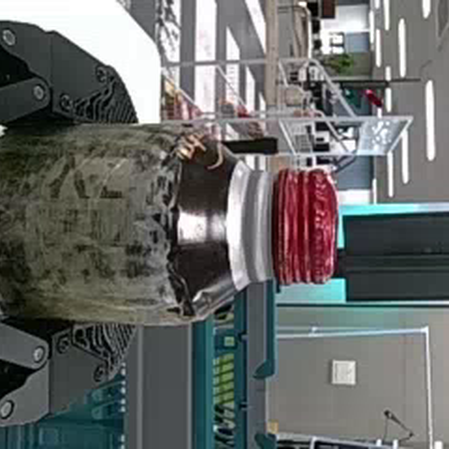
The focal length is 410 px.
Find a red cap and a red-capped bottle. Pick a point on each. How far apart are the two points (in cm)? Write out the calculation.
Red cap: at (307, 227), depth ≈ 13.4 cm
Red-capped bottle: at (81, 219), depth ≈ 11.6 cm
Gap in the image plane ≈ 6.6 cm
Depth gap = 13.4 − 11.6 = 1.8 cm
Total distance = √(gap in the image plane² + depth gap²) = √(6.6² + 1.8²) = 6.8 cm
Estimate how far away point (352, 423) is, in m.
2.200
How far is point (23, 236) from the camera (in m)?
0.118
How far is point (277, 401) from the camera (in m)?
2.268
